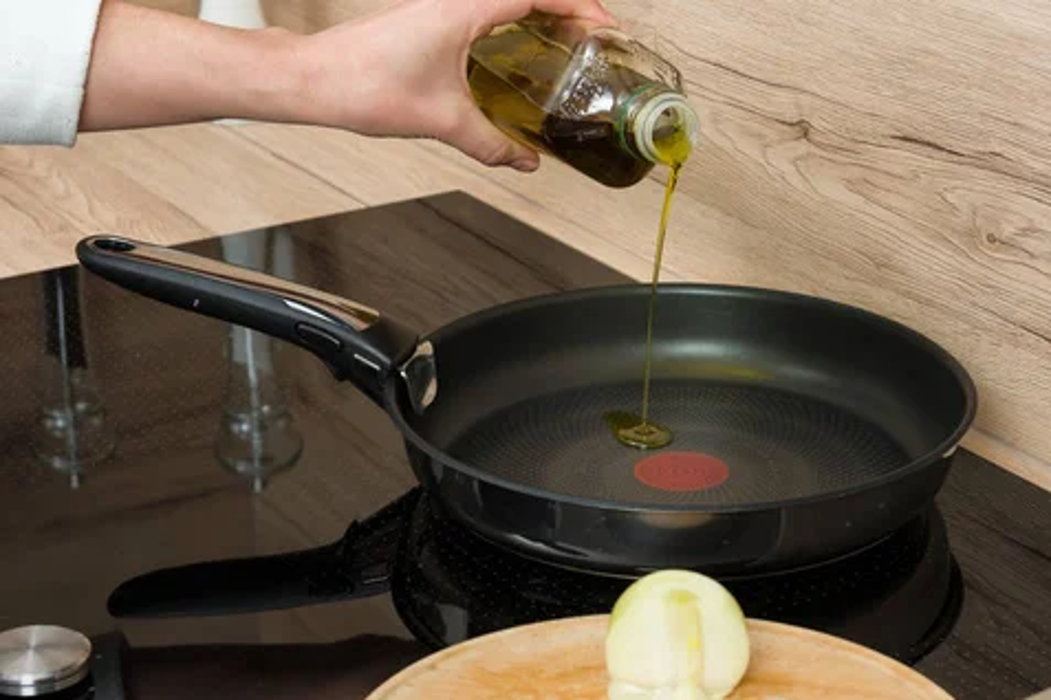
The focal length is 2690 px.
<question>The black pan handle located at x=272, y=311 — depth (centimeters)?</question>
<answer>128.6 centimeters.</answer>
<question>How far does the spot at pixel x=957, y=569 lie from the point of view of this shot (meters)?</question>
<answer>1.275 meters.</answer>
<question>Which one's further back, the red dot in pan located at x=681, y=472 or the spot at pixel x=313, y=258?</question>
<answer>The spot at pixel x=313, y=258.</answer>
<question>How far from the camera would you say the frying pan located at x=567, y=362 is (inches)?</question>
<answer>56.0 inches.</answer>
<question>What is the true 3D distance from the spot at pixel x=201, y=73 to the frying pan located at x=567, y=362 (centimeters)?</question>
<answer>24.8 centimeters.</answer>
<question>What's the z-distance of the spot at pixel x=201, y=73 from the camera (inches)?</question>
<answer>51.5 inches.</answer>
